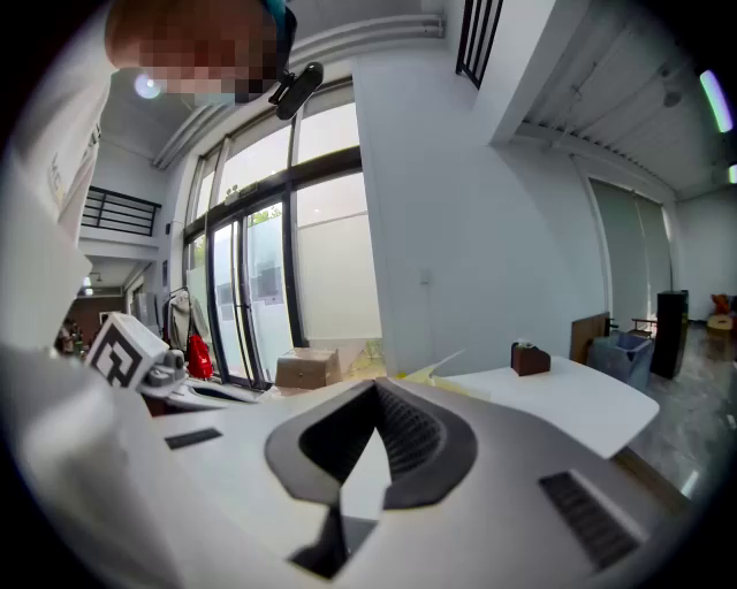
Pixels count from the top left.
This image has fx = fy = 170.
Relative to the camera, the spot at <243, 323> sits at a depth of 184.1 centimetres.
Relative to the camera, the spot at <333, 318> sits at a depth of 169.9 centimetres.
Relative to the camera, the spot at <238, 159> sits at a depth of 199.8 centimetres.
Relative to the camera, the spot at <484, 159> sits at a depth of 113.7 centimetres.
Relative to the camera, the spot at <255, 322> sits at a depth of 187.1 centimetres.
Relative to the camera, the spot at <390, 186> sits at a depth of 128.1 centimetres.
